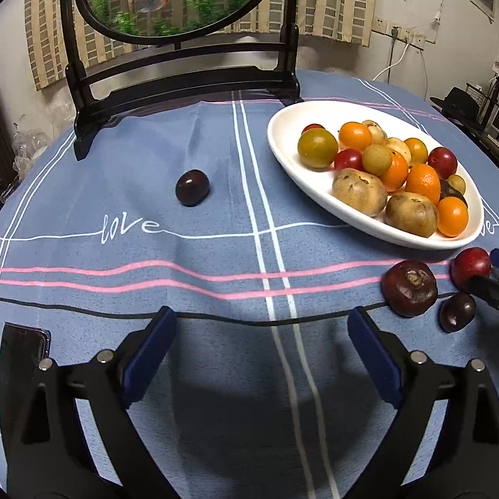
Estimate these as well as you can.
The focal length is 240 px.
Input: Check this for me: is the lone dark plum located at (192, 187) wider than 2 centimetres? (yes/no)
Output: Yes.
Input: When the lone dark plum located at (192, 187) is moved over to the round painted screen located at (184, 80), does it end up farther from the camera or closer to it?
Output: farther
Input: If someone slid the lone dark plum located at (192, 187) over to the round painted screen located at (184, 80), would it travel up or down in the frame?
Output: up
